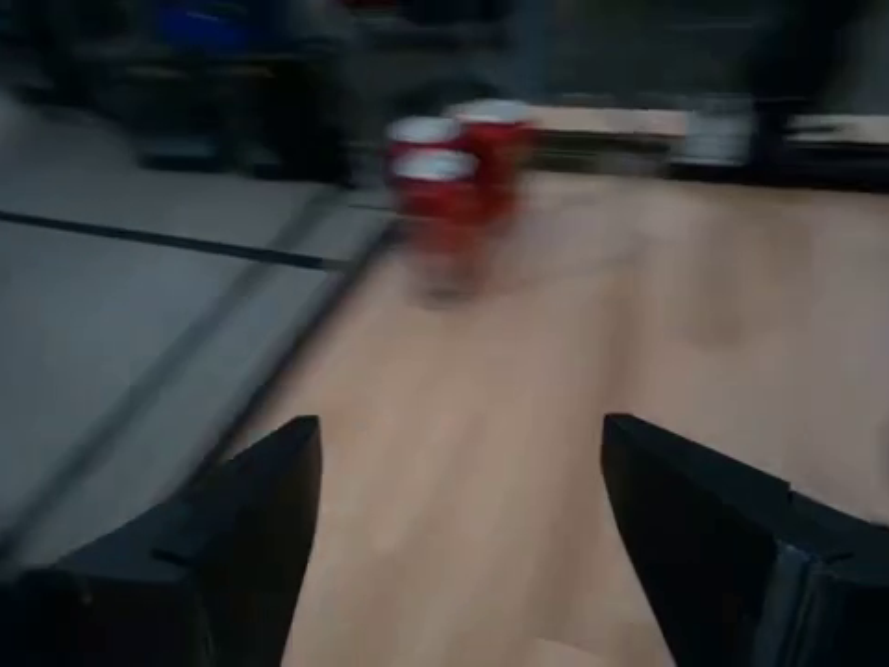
Tell me the actual length of the red soda can at column 436, row 173. (Unit: centimeters)
About 12.7 cm

the red soda can at column 436, row 173 how wide
(Unit: centimeters)
About 6.2 cm

distance camera the red soda can at column 436, row 173
(Unit: centimeters)
About 50.7 cm

